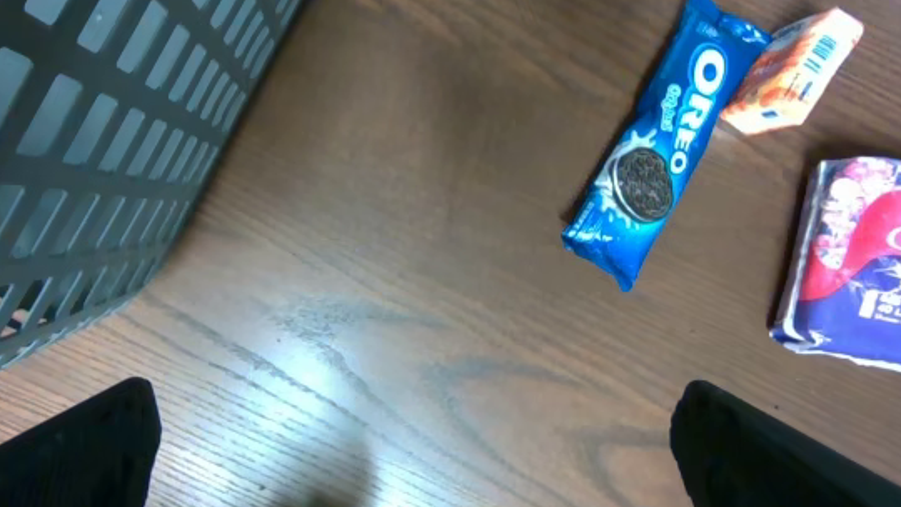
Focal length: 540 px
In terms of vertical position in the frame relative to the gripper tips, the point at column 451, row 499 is further down.
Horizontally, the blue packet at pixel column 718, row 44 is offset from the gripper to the right.
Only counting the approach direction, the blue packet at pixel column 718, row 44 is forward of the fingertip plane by 29.5 centimetres.
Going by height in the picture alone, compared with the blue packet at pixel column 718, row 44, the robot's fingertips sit lower.
